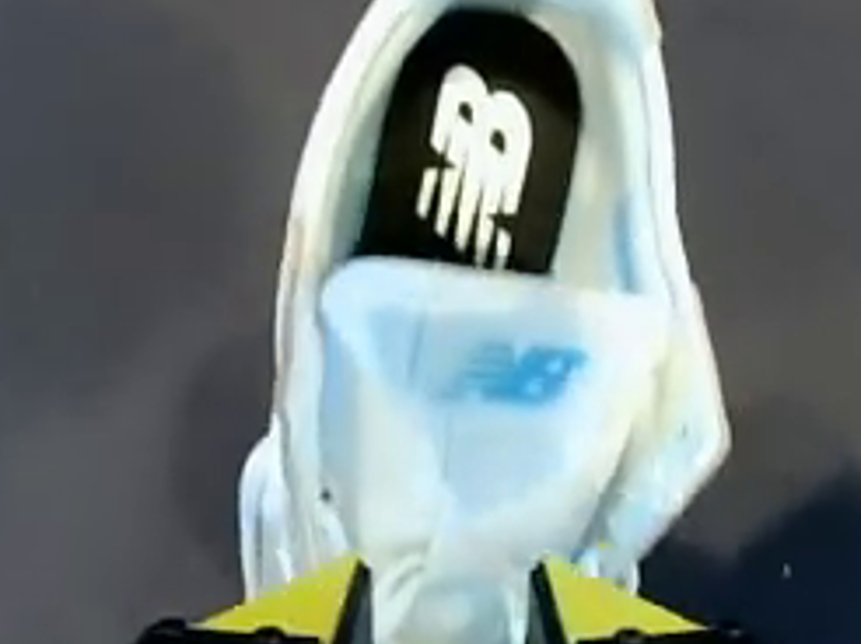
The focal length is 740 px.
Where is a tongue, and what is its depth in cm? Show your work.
Pixel: (484, 393)
Opposite edges: (323, 406), (625, 447)
Span in the image = sqrt((625 - 323)^2 + (447 - 406)^2) = 305 px
True span: about 6.4 cm
Depth = focal length * true span / span in the image = 740 * 6.4 / 305 = 15.5 cm
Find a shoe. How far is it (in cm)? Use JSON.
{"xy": [467, 236], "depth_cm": 22.6}
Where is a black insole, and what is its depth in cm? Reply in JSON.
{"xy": [453, 155], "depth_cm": 22.3}
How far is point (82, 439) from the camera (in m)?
0.237
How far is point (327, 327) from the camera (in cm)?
15.5
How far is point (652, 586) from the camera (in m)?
0.254
